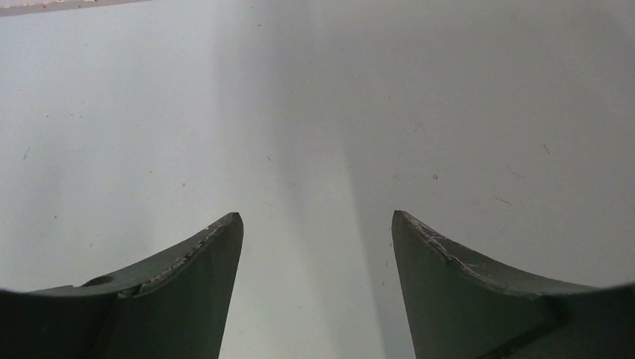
How far does the camera sit from pixel (x=372, y=81)? Answer in mm. 312 mm
Which is closer: pixel (x=101, y=120), pixel (x=261, y=240)? pixel (x=261, y=240)
Give me the depth of pixel (x=578, y=238). Answer in mm. 256 mm
Estimate the true distance between pixel (x=476, y=147) and pixel (x=25, y=163). Answer in mm. 407 mm
How far is pixel (x=293, y=136) from me, looking through this camera? Answer in mm. 293 mm
